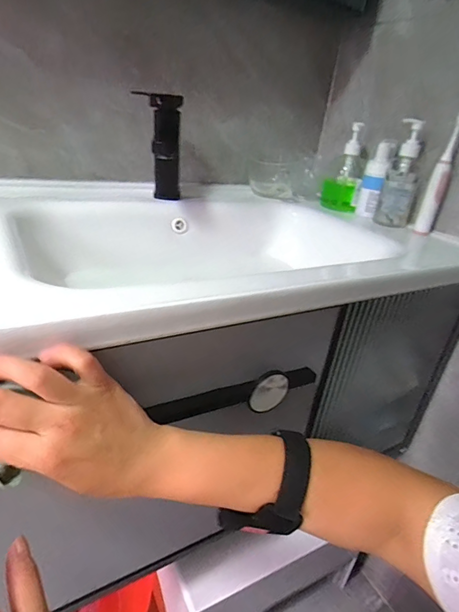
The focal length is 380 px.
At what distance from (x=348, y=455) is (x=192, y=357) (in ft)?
0.673

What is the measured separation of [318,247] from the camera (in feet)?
2.375

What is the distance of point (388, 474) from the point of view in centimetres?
31.9

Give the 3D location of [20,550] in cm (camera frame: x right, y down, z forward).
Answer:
(-15.3, 18.0, 27.8)

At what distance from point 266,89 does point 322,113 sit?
153mm

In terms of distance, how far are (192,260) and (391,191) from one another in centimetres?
37.7

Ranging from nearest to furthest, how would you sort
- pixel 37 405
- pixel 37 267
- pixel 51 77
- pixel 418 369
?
pixel 37 405
pixel 37 267
pixel 51 77
pixel 418 369

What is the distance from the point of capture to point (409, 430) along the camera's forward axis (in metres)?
0.738

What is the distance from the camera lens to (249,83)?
752 mm

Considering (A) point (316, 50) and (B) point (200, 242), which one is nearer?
(B) point (200, 242)

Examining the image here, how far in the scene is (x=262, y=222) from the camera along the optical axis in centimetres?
73.1

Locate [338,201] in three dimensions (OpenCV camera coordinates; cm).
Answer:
(22.9, -22.0, 79.9)

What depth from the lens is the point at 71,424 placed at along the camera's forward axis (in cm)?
25.9

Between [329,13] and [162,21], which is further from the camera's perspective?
[329,13]

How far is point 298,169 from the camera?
793 millimetres

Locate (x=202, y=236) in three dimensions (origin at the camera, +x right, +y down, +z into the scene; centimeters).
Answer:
(-4.9, -12.7, 69.2)

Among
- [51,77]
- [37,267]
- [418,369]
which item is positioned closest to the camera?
[37,267]

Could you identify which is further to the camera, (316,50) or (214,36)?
(316,50)

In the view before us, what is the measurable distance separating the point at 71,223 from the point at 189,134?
0.296 meters

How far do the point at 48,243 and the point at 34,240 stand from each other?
2.1cm

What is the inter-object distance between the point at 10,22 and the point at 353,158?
607mm

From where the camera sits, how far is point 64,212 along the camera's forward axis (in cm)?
57.0

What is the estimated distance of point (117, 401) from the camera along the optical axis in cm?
29.1
